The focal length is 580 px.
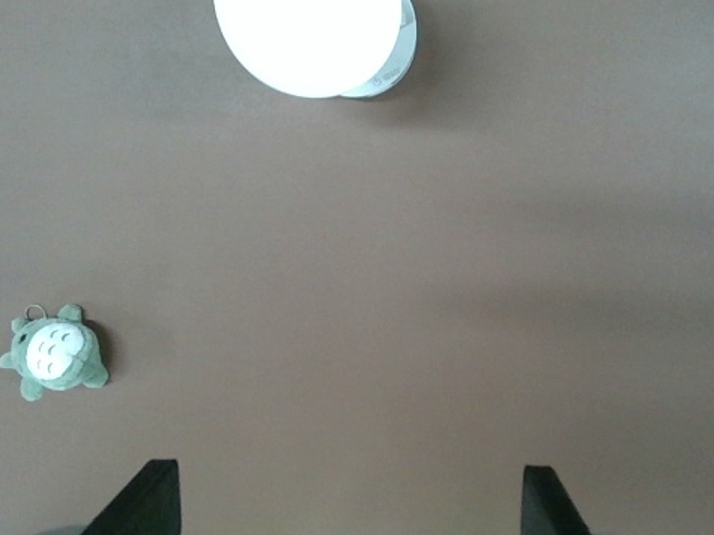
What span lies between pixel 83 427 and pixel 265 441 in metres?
0.223

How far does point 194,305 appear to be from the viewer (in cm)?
66.2

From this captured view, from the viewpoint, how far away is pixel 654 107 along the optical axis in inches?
22.05

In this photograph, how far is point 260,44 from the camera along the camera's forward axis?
14.36 inches

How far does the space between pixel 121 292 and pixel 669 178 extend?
601 millimetres

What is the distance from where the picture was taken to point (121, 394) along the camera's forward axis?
0.700 metres

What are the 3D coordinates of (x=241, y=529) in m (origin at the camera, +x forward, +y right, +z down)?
(0.732, -0.145, 0.330)

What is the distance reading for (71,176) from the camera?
639 millimetres

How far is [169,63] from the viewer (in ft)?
1.967

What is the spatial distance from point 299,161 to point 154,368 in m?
0.299

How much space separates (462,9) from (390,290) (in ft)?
0.955

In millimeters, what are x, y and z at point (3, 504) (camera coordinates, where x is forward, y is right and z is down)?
(757, -450, 303)

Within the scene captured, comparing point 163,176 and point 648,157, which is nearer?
point 648,157

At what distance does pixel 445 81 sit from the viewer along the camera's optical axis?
576mm

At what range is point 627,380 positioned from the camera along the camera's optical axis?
632 mm

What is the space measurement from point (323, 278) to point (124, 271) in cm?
22.4

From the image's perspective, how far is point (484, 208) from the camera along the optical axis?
602 mm

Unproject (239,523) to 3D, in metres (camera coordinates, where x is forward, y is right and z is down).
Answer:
(0.730, -0.147, 0.322)

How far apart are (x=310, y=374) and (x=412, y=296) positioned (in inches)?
5.91

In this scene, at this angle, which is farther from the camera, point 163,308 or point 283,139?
point 163,308
